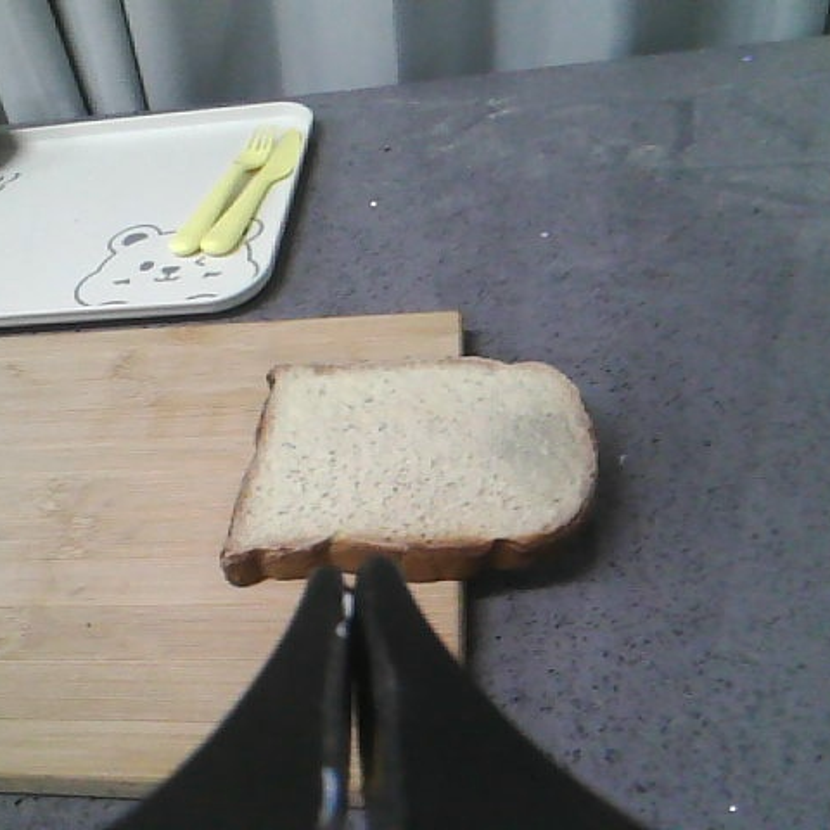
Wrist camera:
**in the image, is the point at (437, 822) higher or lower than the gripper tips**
Lower.

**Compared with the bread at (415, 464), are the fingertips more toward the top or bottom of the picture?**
Bottom.

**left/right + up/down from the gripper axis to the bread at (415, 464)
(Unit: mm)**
Right: 23 mm; down: 71 mm.

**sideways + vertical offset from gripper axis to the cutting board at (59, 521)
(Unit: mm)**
Left: 126 mm; down: 106 mm.

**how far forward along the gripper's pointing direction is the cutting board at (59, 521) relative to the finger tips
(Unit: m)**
0.222 m.

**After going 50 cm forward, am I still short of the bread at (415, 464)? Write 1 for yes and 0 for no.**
0

